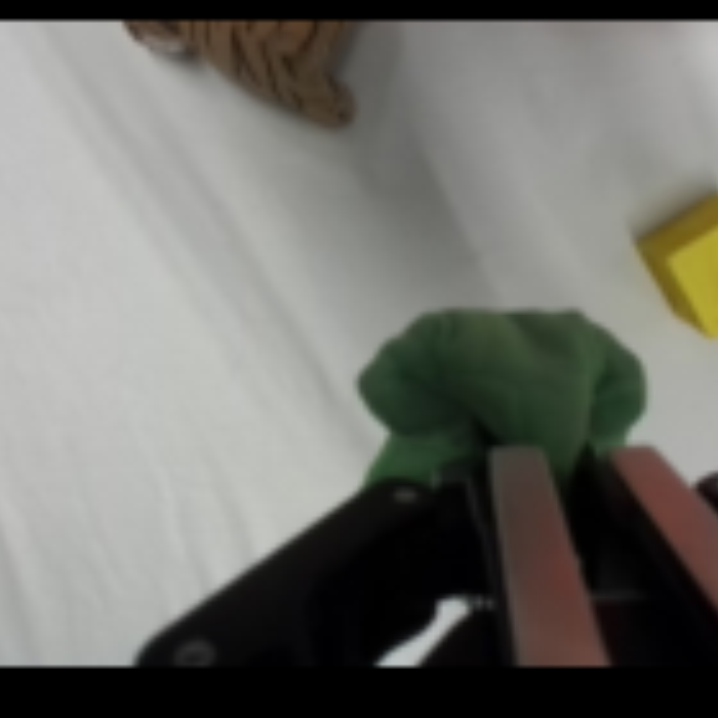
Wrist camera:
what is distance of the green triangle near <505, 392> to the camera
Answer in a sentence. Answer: From the lens, the green triangle near <505, 392> is about 5.4 in away.
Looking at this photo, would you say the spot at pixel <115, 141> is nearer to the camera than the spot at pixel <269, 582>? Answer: No
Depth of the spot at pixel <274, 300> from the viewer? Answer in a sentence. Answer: Measured from the camera, the spot at pixel <274, 300> is 15.8 in away.
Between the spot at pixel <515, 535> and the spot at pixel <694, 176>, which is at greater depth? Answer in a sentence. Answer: Ranking the spot at pixel <515, 535> and the spot at pixel <694, 176> by depth, the farther comes out as the spot at pixel <694, 176>.
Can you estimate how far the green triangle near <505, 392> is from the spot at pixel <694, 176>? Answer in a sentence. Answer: A string stretched from the spot at pixel <694, 176> to the green triangle near <505, 392> would measure 11.8 in.
